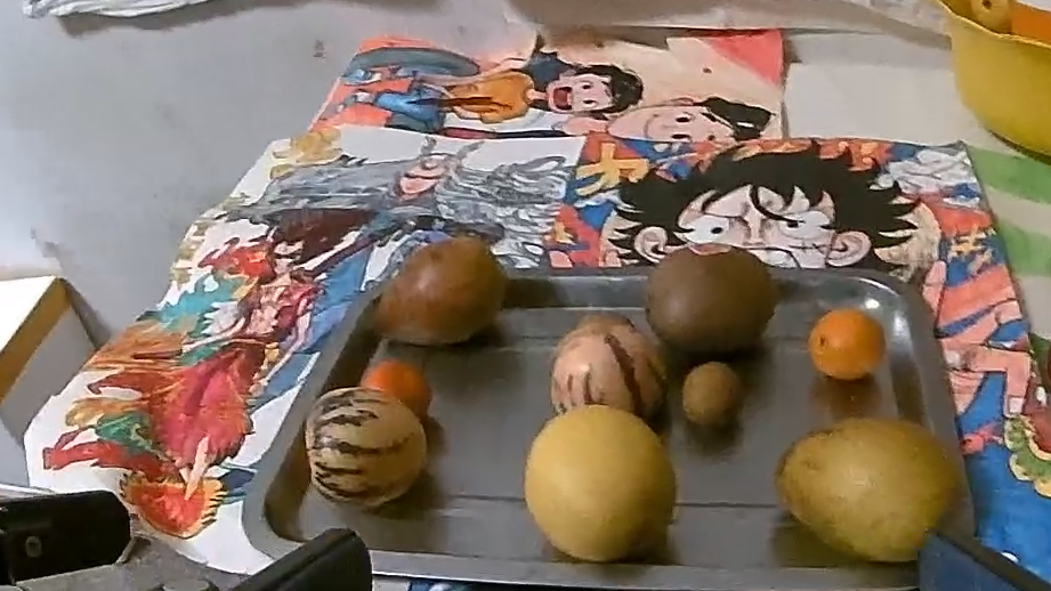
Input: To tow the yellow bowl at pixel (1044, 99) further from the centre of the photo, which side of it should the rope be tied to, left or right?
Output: right
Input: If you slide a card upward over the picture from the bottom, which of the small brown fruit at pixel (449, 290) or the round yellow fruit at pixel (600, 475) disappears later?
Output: the small brown fruit
